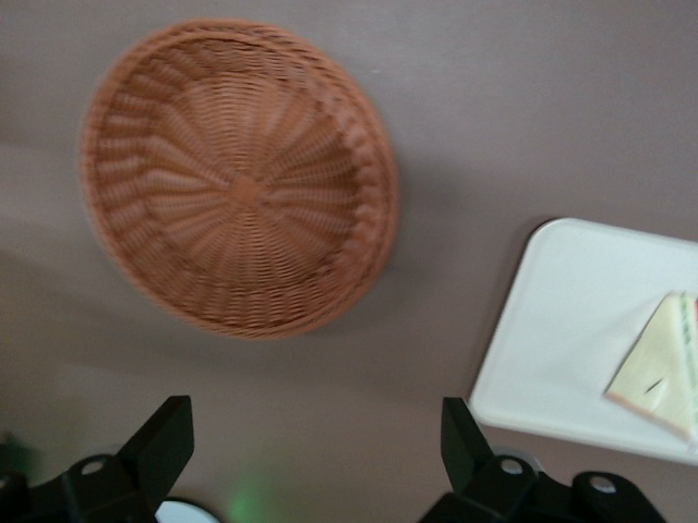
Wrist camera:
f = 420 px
1. Sideways move to line up with the basket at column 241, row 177, please.
9.7cm to the left
2. Vertically, in the gripper's view, how far is the basket from the jaws' center line?
9.8cm up
3. What's the depth of the basket in this frame?
around 42.4cm
